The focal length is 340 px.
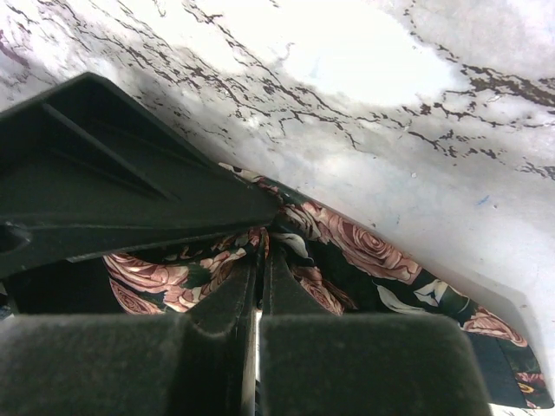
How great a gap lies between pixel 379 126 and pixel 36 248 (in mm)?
96

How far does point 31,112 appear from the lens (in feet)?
0.311

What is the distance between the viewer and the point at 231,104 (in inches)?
4.46

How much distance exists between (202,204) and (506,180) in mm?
86

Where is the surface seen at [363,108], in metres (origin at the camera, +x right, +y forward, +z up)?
(0.022, 0.091, 0.027)

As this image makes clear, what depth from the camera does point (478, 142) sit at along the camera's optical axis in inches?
3.21

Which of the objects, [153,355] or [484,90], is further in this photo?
[484,90]

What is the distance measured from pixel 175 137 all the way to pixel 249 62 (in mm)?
37

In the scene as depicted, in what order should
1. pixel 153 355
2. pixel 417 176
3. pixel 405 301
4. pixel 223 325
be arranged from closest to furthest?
1. pixel 153 355
2. pixel 223 325
3. pixel 417 176
4. pixel 405 301

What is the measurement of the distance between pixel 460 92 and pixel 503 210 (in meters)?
0.035

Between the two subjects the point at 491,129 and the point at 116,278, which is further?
the point at 116,278

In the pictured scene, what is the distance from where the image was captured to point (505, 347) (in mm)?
114

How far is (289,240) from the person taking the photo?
0.432ft

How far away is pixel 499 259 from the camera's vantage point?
10.0 cm

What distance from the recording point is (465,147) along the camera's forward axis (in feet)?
0.276

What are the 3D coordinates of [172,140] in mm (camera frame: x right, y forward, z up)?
(-37, 117, 24)

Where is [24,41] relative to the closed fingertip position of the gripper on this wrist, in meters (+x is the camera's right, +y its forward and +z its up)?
(-0.107, 0.000, 0.094)

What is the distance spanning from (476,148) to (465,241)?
32 millimetres

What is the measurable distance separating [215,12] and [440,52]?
60mm

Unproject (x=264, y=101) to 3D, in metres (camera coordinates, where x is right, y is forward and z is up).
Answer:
(-0.005, 0.106, 0.034)

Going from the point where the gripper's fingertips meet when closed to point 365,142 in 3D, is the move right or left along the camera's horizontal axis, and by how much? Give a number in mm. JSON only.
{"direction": "right", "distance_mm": 31}

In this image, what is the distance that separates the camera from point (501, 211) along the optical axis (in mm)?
90

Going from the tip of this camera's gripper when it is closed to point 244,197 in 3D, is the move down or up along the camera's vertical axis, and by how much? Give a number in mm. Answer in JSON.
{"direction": "up", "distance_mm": 24}

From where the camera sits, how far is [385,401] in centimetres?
2.9

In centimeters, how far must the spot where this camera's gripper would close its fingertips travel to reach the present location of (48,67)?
13.1

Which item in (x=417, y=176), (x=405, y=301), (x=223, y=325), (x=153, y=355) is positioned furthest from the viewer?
(x=405, y=301)
